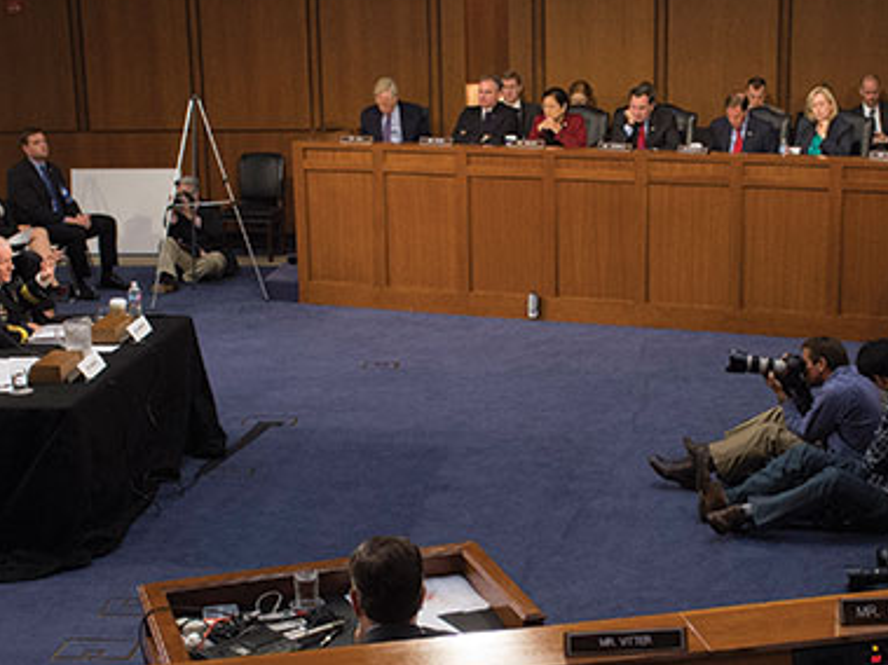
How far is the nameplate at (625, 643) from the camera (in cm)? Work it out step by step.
Endpoints: (563, 645), (687, 640)
True size ≈ 24.2 cm
Apparent size = √((687 − 563)² + (645 − 640)²) = 124 px
Focal length ≈ 1590 px
Distance from the camera = focal length × true size / apparent size = 1590 × 24.2 / 124 = 310.3 cm
